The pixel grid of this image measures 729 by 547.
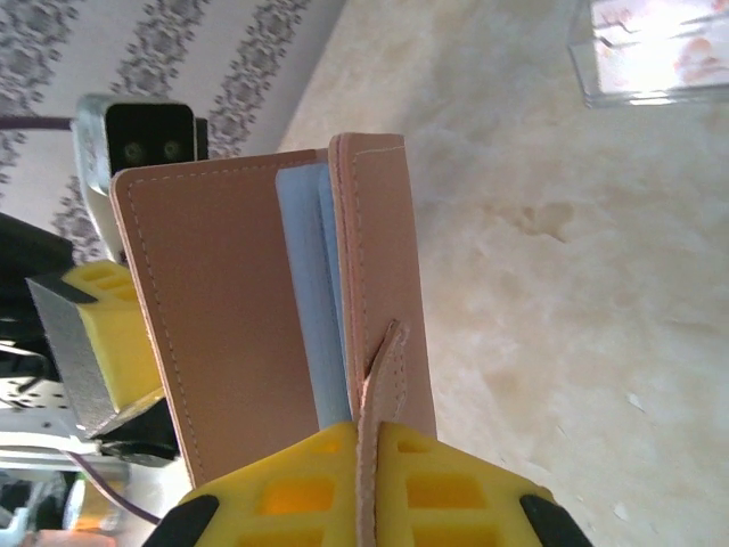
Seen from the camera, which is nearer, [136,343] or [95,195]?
[136,343]

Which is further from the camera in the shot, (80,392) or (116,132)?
(116,132)

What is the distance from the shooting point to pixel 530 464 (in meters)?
0.262

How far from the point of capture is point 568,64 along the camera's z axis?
1.095 ft

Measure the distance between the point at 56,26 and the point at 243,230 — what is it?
66.8cm

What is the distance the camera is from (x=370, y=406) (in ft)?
0.273

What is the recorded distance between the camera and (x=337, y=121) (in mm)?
591

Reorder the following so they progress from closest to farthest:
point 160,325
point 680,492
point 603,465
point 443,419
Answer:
point 160,325, point 680,492, point 603,465, point 443,419

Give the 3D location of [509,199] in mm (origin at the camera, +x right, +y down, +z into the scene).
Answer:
(109, -59, 335)

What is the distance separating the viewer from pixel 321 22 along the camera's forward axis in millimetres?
756

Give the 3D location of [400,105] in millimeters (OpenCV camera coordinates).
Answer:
(39, -189, 489)

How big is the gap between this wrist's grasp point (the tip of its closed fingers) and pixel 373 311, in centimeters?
2.8

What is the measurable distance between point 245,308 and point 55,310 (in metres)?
0.064

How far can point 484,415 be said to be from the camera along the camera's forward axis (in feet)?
0.966

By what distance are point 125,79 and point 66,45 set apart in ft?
0.249

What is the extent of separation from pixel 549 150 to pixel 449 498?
30.6 cm

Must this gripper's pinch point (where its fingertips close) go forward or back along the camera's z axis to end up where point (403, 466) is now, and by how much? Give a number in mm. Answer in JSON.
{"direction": "back", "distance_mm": 22}

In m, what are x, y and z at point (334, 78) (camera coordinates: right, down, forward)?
(-0.044, -0.289, 0.645)

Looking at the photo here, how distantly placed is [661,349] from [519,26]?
0.300m

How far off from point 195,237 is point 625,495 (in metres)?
0.235

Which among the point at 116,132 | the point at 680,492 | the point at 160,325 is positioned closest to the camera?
the point at 160,325

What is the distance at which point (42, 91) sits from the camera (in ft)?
1.949

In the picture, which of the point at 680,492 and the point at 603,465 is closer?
the point at 680,492

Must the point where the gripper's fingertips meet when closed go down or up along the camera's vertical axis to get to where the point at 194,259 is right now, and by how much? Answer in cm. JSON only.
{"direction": "up", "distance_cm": 4.1}

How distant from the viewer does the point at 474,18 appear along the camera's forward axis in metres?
0.438

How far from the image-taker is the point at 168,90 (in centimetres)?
66.9

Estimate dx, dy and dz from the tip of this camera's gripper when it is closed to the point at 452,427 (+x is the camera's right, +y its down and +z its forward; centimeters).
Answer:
(6.0, 6.8, 21.6)
